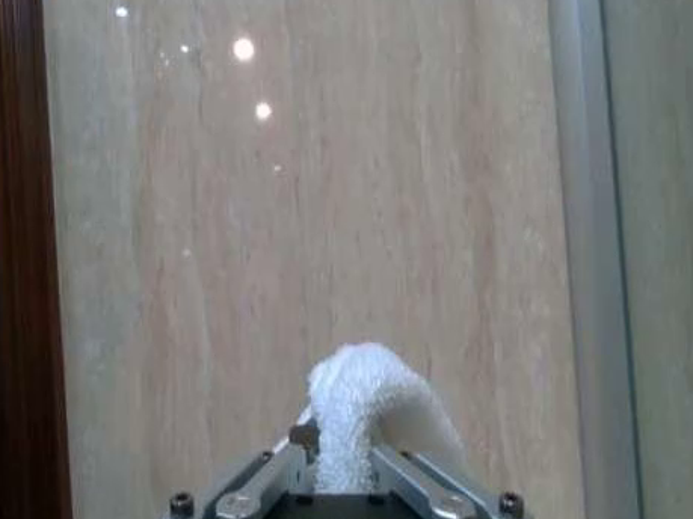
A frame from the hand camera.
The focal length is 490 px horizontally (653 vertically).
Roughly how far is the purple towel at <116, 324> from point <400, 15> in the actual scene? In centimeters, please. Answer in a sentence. No purple towel in view, so I can't say.
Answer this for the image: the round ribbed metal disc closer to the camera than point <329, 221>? The camera can't see the round ribbed metal disc from here.
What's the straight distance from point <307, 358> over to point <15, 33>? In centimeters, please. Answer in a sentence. As the crow flies, point <307, 358> to point <15, 33> is 35.7 centimeters.
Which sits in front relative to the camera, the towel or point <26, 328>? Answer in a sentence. Of the two, the towel and point <26, 328>, the one nearest the camera is the towel.
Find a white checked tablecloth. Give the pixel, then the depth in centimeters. I can't see the white checked tablecloth here.
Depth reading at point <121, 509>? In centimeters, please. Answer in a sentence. The camera is separated from point <121, 509> by 44.3 centimeters.
